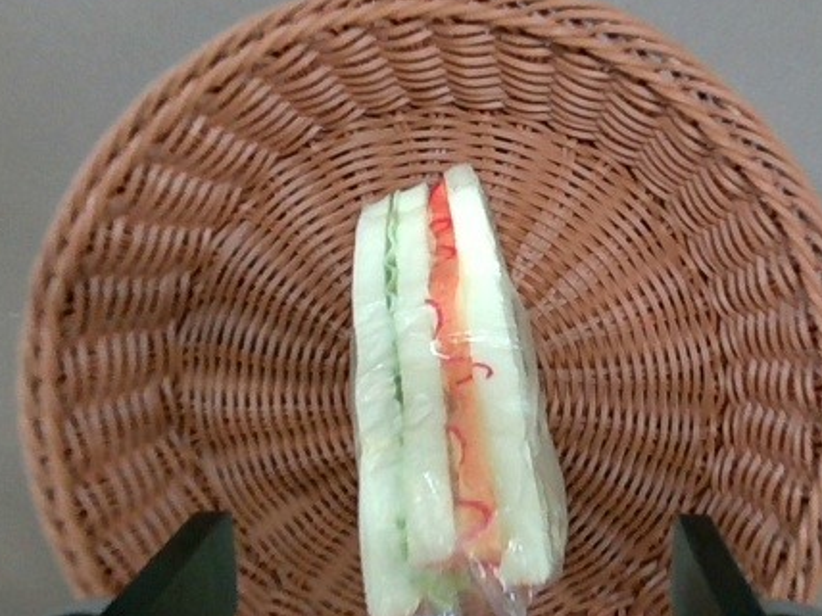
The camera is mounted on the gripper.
Q: how far ahead along the gripper direction is the round brown wicker basket at (146, 300)
A: 0.123 metres.
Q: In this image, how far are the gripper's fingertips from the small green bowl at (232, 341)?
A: Not visible.
